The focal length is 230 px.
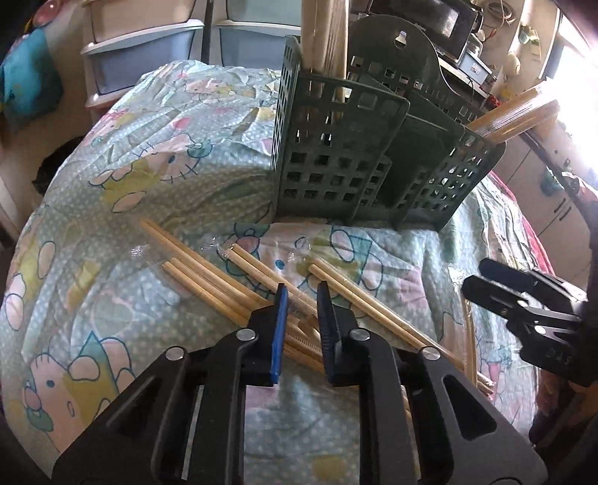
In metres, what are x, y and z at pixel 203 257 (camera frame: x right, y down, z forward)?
(-0.058, 0.012, 0.134)

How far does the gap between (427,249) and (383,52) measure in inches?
6.65

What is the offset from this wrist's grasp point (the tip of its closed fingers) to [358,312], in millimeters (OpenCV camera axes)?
(38, 12, 6)

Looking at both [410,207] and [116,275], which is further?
[410,207]

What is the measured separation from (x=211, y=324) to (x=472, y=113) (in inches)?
10.38

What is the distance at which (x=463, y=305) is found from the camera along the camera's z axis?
15.0 cm

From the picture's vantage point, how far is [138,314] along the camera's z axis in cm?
10.2

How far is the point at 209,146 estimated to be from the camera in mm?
196

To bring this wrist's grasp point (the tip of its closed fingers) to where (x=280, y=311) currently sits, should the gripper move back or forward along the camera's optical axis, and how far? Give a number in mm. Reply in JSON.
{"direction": "back", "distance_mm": 36}

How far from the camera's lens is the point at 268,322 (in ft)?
0.28

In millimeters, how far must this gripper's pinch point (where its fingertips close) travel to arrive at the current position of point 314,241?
44

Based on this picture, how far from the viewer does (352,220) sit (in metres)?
0.17

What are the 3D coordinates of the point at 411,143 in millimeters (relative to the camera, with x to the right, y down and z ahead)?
(71, -59, 124)

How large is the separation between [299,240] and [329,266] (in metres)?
0.03

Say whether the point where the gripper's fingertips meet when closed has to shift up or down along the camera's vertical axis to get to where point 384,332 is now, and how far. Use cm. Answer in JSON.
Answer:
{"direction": "down", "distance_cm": 2.5}

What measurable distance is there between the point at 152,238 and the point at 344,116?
13.6 cm

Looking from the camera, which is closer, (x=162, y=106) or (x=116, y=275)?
(x=116, y=275)

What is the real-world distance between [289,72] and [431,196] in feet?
0.47

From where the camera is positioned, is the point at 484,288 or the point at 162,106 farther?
the point at 162,106

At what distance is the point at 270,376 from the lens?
63mm

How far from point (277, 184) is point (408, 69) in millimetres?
149

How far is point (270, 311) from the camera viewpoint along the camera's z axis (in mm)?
94

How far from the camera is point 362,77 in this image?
0.464 ft

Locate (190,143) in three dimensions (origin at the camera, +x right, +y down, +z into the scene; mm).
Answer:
(-109, -95, 202)

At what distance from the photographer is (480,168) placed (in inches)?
5.54

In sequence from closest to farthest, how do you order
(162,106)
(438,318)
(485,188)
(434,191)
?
(438,318), (434,191), (162,106), (485,188)

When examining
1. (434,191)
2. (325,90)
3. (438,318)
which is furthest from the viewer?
(434,191)
